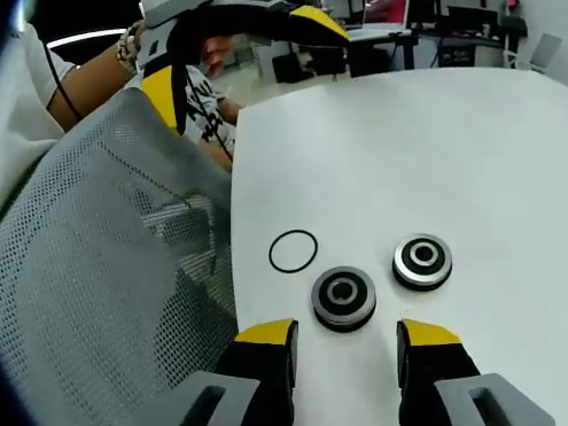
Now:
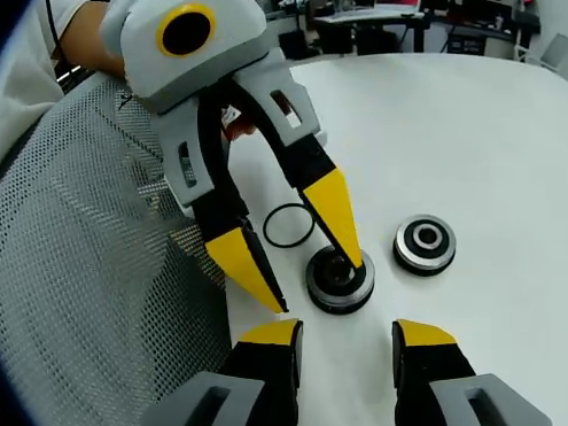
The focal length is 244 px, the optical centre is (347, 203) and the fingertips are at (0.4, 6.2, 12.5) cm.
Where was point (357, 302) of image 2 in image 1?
[361, 320]
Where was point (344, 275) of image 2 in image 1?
[347, 294]
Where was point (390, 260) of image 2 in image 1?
[390, 278]
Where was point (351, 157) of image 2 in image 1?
[347, 181]
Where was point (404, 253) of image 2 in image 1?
[402, 271]
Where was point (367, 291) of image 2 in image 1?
[370, 308]
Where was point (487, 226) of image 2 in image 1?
[482, 238]
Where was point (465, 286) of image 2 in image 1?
[463, 297]
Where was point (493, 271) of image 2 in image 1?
[490, 281]
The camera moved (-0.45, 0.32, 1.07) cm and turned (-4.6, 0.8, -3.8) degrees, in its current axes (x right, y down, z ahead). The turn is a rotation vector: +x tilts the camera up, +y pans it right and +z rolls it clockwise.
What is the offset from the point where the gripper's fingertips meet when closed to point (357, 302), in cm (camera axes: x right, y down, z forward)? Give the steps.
In image 1: (361, 320)
Lens distortion: small
Without the rotation = (361, 320) rotated by (4.6, -0.8, 3.8) degrees = (350, 297)
Parallax in x = 350 - 357 = -7 px, too small to triangulate
Depth by eye ≈ 13.2 cm
Right of the camera ≈ 0.6 cm
Down from the camera ≈ 5.7 cm
From the fingertips = (right, down, depth) - fingertips = (0.6, 5.7, 13.2) - (0.4, 6.2, 12.5) = (0.2, -0.5, 0.7) cm
Would the fingertips close on that exact spot? maybe
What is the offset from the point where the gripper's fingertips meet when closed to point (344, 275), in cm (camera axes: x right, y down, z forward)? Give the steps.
In image 1: (347, 294)
Lens distortion: small
Without the rotation = (347, 294) rotated by (4.6, -0.8, 3.8) degrees = (338, 272)
Parallax in x = 338 - 344 = -6 px, too small to triangulate
Depth by eye ≈ 13.8 cm
Right of the camera = (x - centre x) × depth / focal length = (344 - 347) × 13.8 / 244 = -0.2 cm
Down from the camera = (y - centre y) × depth / focal length = (275 - 203) × 13.8 / 244 = 4.1 cm
From the fingertips = (right, down, depth) - fingertips = (-0.2, 4.1, 13.8) - (0.4, 6.2, 12.5) = (-0.6, -2.1, 1.3) cm
Would the fingertips close on that exact spot? no
